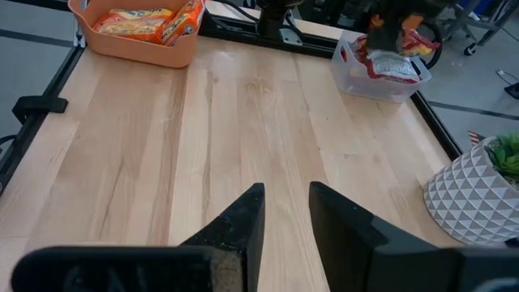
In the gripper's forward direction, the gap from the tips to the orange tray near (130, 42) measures 37.9 centimeters.
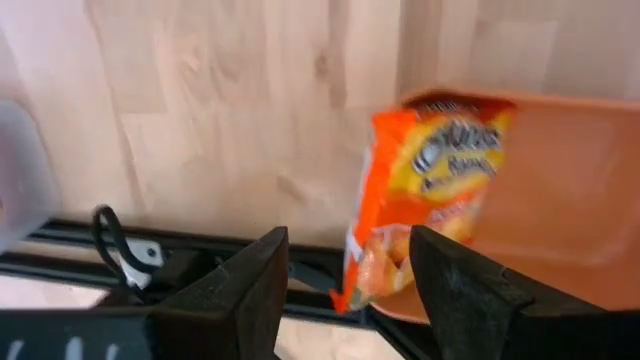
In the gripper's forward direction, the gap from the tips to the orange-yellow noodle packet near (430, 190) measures 7.1 centimeters.
